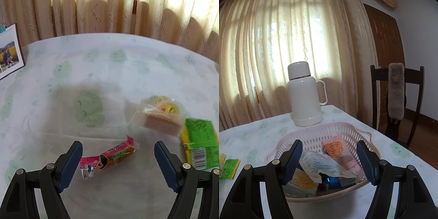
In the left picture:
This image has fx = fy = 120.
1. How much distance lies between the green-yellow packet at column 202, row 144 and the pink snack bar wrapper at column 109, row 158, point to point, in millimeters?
134
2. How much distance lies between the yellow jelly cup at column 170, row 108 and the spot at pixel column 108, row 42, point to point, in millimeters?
250
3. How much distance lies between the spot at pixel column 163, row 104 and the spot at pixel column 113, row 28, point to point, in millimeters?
685
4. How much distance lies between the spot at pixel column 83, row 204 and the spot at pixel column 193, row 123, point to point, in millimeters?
190
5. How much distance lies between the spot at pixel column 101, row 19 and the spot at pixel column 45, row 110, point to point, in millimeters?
737
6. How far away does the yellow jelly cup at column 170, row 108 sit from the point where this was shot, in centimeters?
13.5
